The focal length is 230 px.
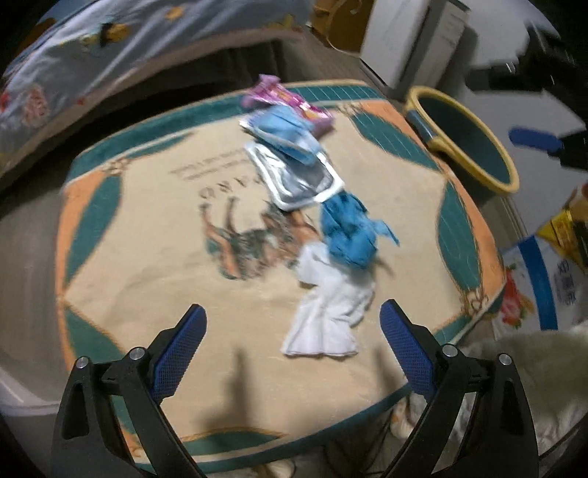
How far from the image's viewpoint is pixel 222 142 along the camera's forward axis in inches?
8.93

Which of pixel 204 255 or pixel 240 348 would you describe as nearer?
pixel 240 348

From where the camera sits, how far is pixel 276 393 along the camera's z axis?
133 millimetres

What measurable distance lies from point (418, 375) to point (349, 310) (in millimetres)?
88

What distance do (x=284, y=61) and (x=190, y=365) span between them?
2.124 ft

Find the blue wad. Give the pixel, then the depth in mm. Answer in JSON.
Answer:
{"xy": [348, 229], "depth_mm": 147}

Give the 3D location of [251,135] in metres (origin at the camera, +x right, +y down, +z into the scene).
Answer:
(-0.048, -0.123, 0.234)

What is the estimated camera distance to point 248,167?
0.215m

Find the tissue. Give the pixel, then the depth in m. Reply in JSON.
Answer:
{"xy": [325, 316], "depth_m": 0.152}

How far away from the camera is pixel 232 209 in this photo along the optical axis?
0.194m

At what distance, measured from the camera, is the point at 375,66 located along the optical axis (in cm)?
75.3

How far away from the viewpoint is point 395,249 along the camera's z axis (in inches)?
7.55

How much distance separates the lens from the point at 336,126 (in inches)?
10.01

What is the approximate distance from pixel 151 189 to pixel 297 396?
22.8cm

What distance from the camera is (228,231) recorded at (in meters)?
0.185

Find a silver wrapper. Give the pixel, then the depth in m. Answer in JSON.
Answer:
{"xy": [294, 177], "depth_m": 0.203}

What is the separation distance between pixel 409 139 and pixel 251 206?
0.774 feet

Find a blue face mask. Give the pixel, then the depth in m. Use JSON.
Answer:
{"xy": [287, 130], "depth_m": 0.187}

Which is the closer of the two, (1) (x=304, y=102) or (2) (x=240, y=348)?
(2) (x=240, y=348)

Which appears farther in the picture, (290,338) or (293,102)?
(293,102)

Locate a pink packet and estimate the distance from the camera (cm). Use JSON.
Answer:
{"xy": [282, 97], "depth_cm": 24.6}

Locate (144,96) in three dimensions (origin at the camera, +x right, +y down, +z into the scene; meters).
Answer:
(-0.392, -0.384, 0.402)
